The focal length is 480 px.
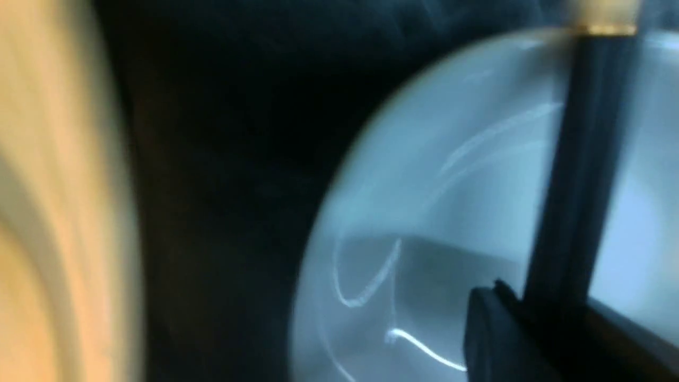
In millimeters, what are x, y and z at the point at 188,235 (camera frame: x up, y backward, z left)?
(-10, -133, 45)

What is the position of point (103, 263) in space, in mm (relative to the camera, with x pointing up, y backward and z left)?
(-18, -136, 69)

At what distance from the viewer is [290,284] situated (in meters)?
0.14

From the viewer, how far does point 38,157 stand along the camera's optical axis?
125mm

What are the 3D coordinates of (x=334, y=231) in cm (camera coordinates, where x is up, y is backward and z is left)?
(-0.9, -13.2, 0.4)

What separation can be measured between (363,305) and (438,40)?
0.07 m

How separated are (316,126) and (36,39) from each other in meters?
0.07

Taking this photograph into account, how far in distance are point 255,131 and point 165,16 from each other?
0.03 m

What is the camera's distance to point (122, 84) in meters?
0.12

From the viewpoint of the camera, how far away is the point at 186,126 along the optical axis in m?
0.12

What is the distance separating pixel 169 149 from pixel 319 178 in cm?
3.9

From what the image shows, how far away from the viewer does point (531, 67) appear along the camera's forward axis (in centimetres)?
11.6

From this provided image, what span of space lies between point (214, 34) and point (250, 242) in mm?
55

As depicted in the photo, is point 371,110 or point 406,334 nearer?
point 371,110

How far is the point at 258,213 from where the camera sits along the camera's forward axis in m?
0.13

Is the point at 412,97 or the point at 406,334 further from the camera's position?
the point at 406,334

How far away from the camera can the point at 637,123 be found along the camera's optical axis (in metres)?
0.12

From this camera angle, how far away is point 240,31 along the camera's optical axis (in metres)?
0.11

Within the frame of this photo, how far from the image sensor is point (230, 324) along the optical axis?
0.14m

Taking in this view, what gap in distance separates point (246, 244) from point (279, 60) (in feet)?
0.17

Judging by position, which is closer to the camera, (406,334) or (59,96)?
(59,96)
